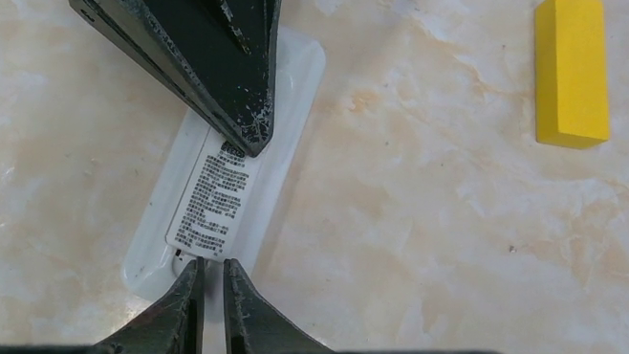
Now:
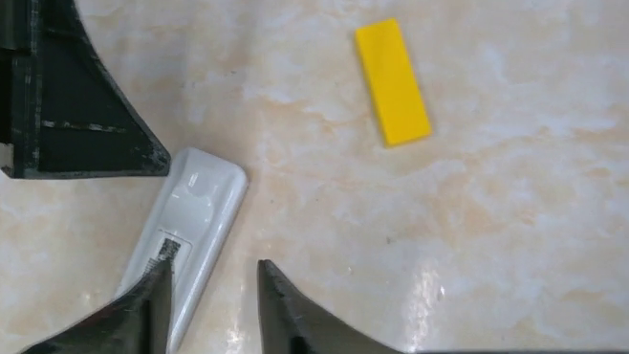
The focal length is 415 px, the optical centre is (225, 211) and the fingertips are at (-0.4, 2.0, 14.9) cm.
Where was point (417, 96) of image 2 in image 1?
[604, 99]
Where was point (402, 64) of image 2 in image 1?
[597, 58]
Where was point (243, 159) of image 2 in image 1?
[365, 75]
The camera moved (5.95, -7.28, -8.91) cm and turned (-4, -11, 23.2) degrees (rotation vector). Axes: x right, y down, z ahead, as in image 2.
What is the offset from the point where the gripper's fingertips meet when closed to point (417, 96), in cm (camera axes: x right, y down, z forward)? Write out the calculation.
Same point in image 1: (604, 99)
Lens distortion: small
Without the rotation = (604, 99) rotated by (4, 11, -23.2) degrees = (691, -159)
Disparity in x = 691 - 417 = 274 px
Pixels from centre = 691 - 225 = 466 px
Depth = (focal length * move right - pixels from centre * move ahead) / disparity = (415 * 5.95 - 466 * (-8.91)) / 274 = (2469.25 - (-4152.06)) / 274 = 6621.31 / 274 = 24.2 cm
Right of the camera = (x - centre x) * depth / focal length = (417 - 225) * 24.2 / 415 = 11.2 cm
Down from the camera = (y - centre y) * depth / focal length = (96 - 211) * 24.2 / 415 = -6.7 cm
Offset = (right, down, depth) - fingertips = (11.2, -6.7, 24.2) - (-0.4, 2.0, 14.9) = (11.6, -8.7, 9.3) cm
If I closed now, would that point be between the fingertips? no
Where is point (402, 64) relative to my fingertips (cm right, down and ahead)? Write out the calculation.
Same point in image 1: (597, 58)
Lens distortion: small
Without the rotation = (597, 58) rotated by (4, 11, -23.2) degrees = (663, -203)
Disparity in y = -203 - 64 = -267 px
Pixels from centre = -203 - 211 = -414 px
Depth = (focal length * move down - pixels from centre * move ahead) / disparity = (415 * (-7.28) - (-414) * (-8.91)) / (-267) = (-3021.2 - 3688.74) / (-267) = -6709.94 / (-267) = 25.1 cm
Right of the camera = (x - centre x) * depth / focal length = (402 - 225) * 25.1 / 415 = 10.7 cm
Down from the camera = (y - centre y) * depth / focal length = (64 - 211) * 25.1 / 415 = -8.9 cm
Offset = (right, down, depth) - fingertips = (10.7, -8.9, 25.1) - (-0.4, 2.0, 14.9) = (11.1, -10.9, 10.2) cm
If I closed now, would that point be between the fingertips? no
